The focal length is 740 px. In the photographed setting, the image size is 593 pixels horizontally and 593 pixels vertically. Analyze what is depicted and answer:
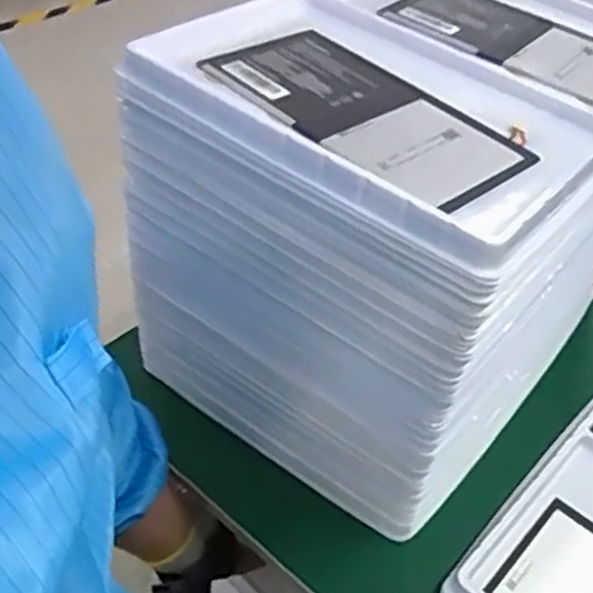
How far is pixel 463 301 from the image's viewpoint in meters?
0.335

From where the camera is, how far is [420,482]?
42.5 cm

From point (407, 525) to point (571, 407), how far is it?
24.0 centimetres

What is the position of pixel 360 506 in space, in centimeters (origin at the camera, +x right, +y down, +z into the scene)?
(4.2, 13.7, 47.3)

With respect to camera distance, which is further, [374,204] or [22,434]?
[374,204]

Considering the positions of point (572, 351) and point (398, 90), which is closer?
point (398, 90)

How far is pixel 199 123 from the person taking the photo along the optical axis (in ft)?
1.293

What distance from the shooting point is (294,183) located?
0.369 m

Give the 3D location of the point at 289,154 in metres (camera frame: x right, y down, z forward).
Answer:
(-0.003, -0.069, 0.366)

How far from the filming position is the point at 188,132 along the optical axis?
40.4 cm

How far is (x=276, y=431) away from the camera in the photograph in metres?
0.495

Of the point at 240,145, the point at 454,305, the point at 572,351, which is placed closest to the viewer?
the point at 454,305

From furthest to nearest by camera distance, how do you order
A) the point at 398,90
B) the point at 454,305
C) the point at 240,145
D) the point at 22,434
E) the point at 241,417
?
the point at 241,417
the point at 398,90
the point at 240,145
the point at 454,305
the point at 22,434

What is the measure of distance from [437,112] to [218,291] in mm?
165

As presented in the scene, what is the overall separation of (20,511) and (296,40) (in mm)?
349

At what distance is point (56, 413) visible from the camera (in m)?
0.205

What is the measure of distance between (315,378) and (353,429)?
0.038 m

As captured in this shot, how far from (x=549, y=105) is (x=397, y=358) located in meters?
0.184

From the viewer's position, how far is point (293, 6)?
1.680 feet

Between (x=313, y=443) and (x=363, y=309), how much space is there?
5.14 inches

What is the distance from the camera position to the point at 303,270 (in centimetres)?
39.4

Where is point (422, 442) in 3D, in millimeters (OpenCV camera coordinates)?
(70, 80, 401)

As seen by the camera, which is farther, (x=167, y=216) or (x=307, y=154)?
(x=167, y=216)
